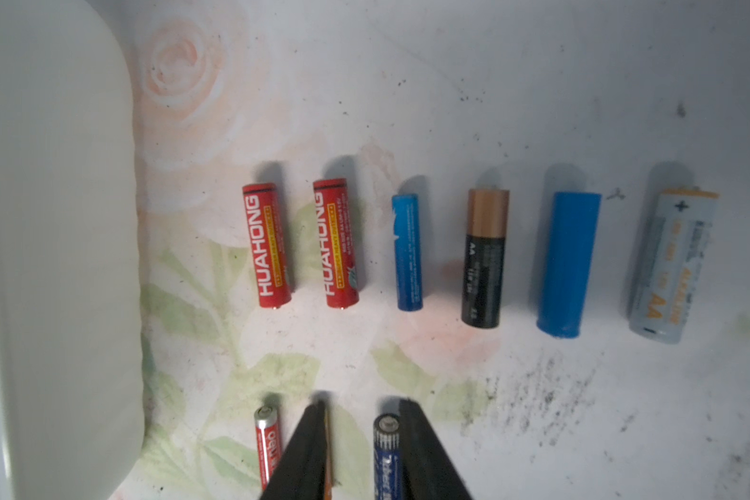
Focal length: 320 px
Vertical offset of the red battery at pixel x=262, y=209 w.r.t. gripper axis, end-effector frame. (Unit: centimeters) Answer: up 3.8 centimeters
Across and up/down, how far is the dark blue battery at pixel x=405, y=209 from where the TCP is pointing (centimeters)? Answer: right 2.0 centimeters; up 4.0 centimeters
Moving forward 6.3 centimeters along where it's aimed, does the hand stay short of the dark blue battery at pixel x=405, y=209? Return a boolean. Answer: false
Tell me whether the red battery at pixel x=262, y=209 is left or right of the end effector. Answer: left
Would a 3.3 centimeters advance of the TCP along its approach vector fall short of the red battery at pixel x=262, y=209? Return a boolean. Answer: true
